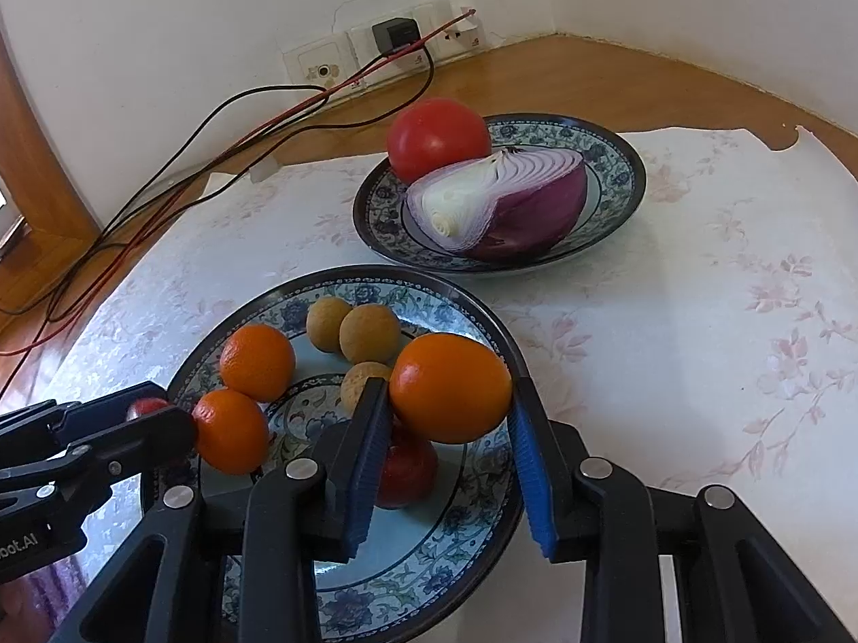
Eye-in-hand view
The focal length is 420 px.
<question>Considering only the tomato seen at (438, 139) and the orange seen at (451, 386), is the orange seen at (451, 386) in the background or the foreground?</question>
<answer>the foreground</answer>
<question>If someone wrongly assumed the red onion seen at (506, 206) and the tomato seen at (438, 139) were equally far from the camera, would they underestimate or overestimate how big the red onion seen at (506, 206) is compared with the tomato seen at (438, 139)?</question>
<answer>overestimate</answer>
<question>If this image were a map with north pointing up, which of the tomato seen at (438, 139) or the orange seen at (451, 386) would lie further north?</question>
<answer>the tomato</answer>
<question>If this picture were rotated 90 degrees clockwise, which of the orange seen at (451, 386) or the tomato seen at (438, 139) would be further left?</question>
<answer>the orange</answer>
